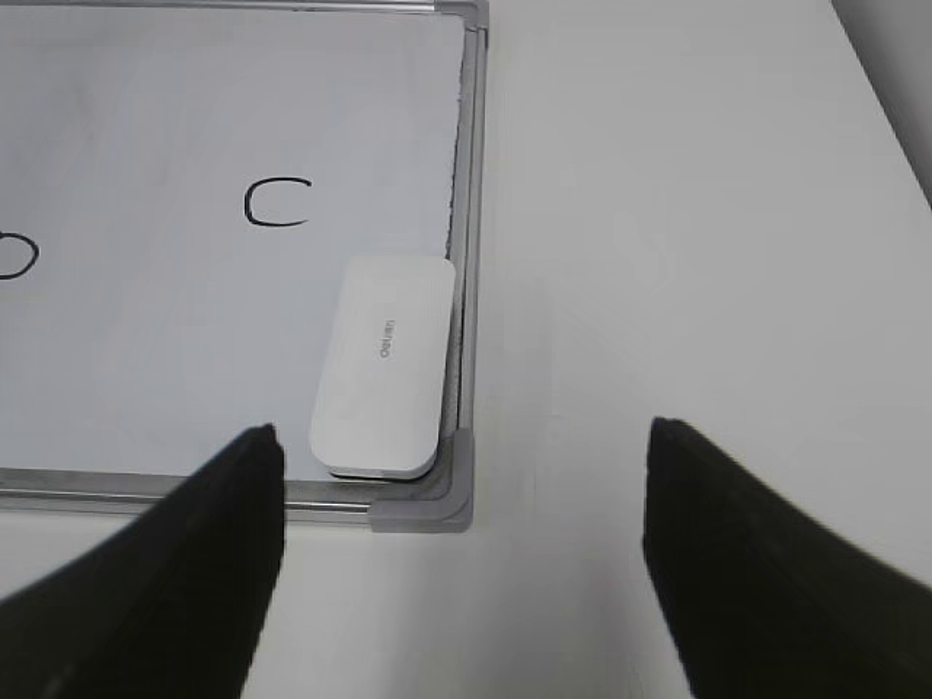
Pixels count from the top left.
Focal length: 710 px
[INFO] the eraser at pixel (385, 364) left or right of hand: left
[INFO] left/right shift for the board at pixel (146, 319): left by 7 in
[INFO] the board at pixel (146, 319) forward distance from tips along the approach axis: 11 in
